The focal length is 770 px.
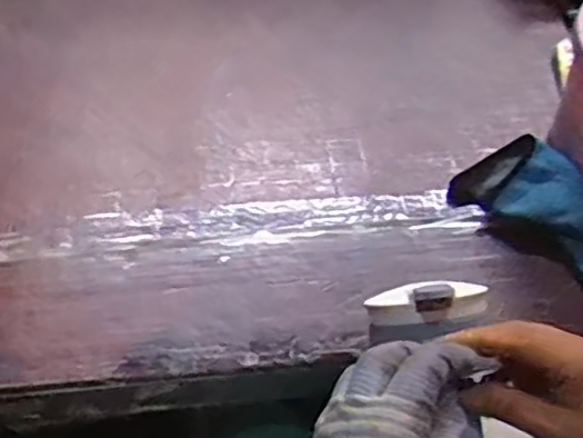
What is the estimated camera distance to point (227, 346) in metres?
0.608

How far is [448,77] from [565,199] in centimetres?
21.5

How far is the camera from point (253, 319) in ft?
2.048

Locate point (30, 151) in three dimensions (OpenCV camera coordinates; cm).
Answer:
(-25.2, -6.5, 76.0)

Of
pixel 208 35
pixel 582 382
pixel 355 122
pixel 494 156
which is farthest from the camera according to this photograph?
pixel 208 35

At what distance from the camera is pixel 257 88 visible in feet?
2.704

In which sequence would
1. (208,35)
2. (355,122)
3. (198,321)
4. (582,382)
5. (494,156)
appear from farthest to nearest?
1. (208,35)
2. (355,122)
3. (494,156)
4. (198,321)
5. (582,382)

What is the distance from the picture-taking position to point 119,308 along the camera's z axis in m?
0.626

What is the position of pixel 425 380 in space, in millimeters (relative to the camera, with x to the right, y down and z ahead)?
(69, 83, 396)

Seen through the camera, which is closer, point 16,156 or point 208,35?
point 16,156

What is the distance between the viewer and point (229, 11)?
917mm

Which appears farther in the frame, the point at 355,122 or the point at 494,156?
the point at 355,122

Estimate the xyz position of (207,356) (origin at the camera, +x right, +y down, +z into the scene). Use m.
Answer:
(-0.065, 0.106, 0.604)

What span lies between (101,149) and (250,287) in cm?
22.7

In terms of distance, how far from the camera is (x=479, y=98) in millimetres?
810

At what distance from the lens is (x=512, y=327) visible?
434 mm

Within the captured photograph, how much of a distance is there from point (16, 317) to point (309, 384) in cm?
23.8

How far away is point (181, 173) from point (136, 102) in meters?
0.119

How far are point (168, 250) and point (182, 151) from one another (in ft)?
0.426

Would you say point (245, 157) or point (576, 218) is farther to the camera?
point (245, 157)

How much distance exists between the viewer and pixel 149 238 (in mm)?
673

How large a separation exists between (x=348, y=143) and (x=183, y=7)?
0.986ft

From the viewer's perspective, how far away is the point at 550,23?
879 mm
